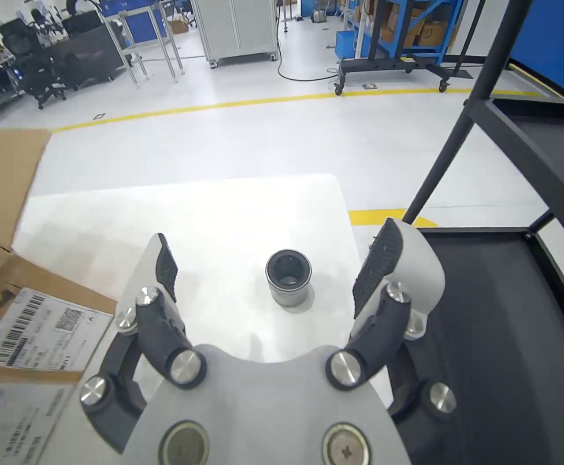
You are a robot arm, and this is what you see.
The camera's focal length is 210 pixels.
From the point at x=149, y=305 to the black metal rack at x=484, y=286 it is 66.8 cm.
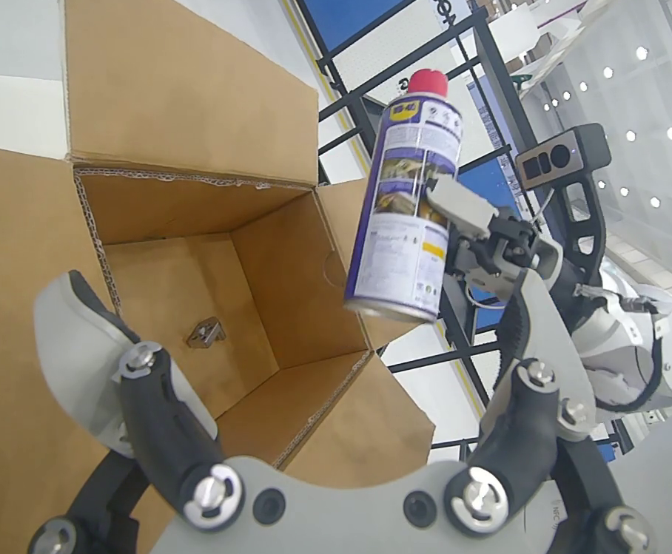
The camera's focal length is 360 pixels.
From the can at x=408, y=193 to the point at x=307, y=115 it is 24.0 cm.
